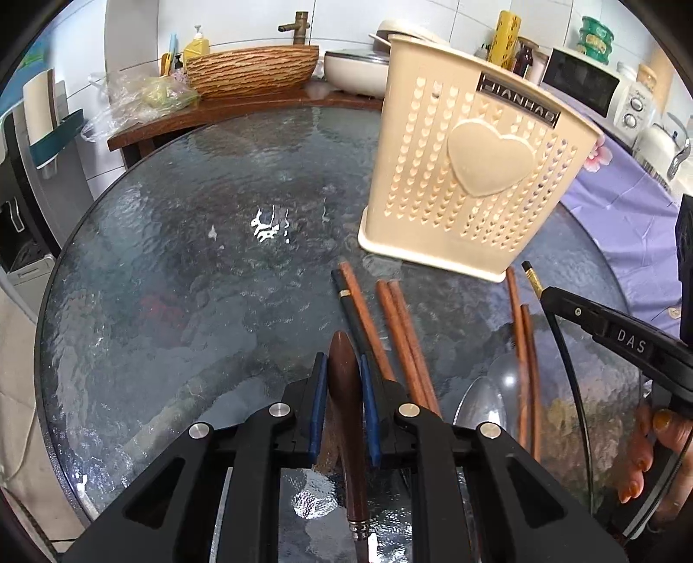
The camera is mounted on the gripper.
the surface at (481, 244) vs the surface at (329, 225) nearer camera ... The surface at (481, 244).
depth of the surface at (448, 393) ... 0.14 meters.
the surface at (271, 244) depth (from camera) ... 0.20 meters.
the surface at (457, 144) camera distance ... 0.13 meters.
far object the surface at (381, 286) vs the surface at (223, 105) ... The surface at (223, 105).
